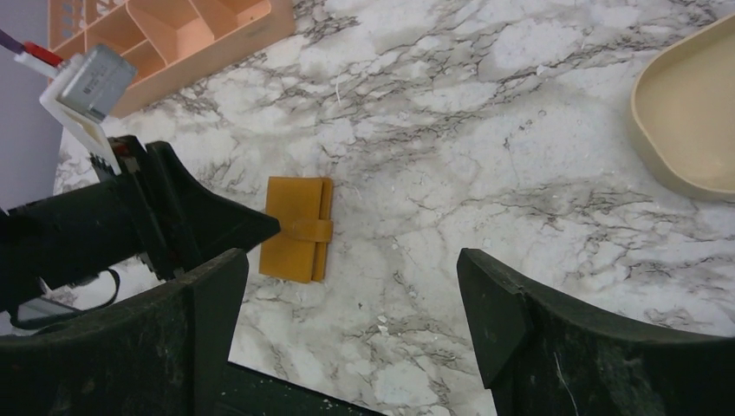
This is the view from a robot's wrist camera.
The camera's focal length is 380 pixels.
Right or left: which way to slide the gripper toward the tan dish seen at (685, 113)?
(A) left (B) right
(B)
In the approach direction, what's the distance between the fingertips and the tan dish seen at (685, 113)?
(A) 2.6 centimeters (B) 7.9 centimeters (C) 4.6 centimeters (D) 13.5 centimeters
(D)
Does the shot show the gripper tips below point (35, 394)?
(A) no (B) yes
(A)
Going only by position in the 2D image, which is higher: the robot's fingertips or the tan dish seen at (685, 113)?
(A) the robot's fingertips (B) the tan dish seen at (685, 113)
(B)
